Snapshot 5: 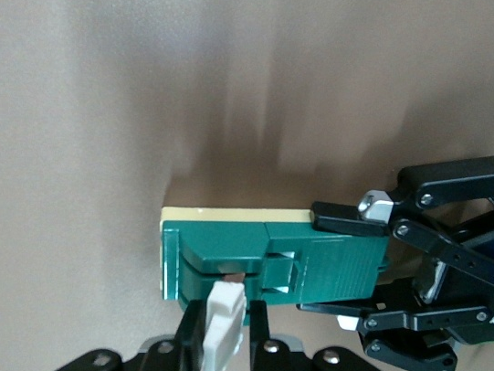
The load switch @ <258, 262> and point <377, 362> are 17.8 centimetres apart.
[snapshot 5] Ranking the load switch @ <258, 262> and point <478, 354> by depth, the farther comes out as point <478, 354>.
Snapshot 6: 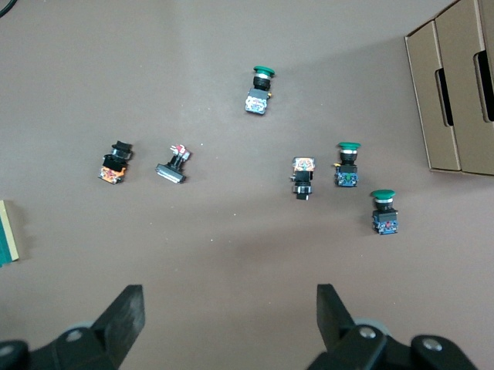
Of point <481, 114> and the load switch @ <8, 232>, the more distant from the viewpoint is the load switch @ <8, 232>.
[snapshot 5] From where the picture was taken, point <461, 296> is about 18.9 centimetres away.
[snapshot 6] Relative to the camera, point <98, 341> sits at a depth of 11.1 centimetres.
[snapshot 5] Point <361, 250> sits 18.7 centimetres from the camera.
